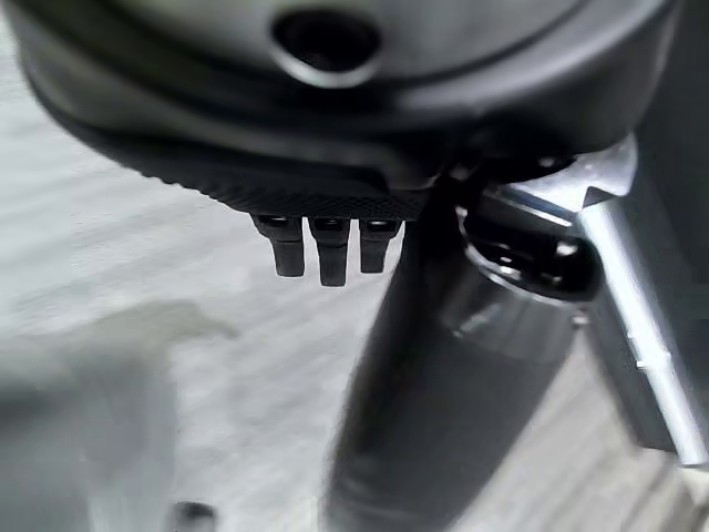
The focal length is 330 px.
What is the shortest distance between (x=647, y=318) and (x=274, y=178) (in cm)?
97.3

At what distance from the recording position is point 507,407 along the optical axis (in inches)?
2.55

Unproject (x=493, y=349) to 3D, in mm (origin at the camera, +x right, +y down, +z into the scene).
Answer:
(22, 13, 60)

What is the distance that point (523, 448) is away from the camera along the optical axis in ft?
2.593

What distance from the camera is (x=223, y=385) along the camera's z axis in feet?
1.849

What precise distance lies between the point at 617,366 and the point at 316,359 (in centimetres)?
80.8

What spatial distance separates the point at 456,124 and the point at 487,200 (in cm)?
1.4

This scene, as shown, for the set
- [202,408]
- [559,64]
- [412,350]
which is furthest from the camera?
[202,408]

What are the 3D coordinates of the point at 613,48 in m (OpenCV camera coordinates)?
(0.030, -0.028, 0.041)

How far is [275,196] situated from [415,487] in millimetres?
73

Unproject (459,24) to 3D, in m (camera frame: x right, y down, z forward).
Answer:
(0.011, -0.032, 0.042)

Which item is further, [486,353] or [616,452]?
[616,452]

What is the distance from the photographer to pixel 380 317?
0.262 feet

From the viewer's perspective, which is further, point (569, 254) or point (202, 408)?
point (202, 408)

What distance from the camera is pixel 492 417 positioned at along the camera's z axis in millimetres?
65

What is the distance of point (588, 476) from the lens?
857 mm

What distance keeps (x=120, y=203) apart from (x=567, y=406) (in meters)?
1.066

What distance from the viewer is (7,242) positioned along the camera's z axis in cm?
48.1

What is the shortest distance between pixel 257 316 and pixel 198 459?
24.0 cm

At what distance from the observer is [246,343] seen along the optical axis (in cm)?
58.8

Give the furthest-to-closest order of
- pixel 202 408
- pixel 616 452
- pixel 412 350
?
pixel 616 452, pixel 202 408, pixel 412 350

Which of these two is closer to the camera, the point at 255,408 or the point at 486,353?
the point at 486,353

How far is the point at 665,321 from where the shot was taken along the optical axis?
79.8 cm
